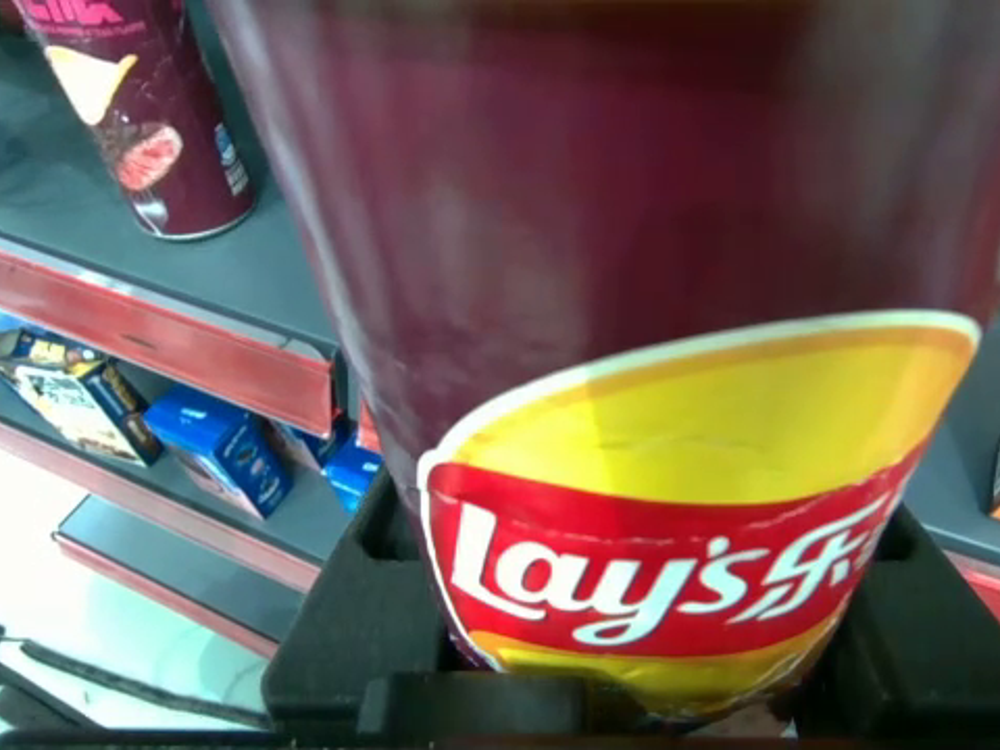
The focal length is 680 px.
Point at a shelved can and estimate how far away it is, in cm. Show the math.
Pixel: (130, 107)
Edges: (93, 131), (205, 66)
Span in pixels = sqrt((205 - 93)^2 + (131 - 66)^2) = 129 px
Actual span: about 6.0 cm
Distance = focal length * actual span / span in pixels = 680 * 6.0 / 129 = 31.6 cm
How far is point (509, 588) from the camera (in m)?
0.065
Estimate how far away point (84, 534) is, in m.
1.157
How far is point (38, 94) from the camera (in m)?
0.484
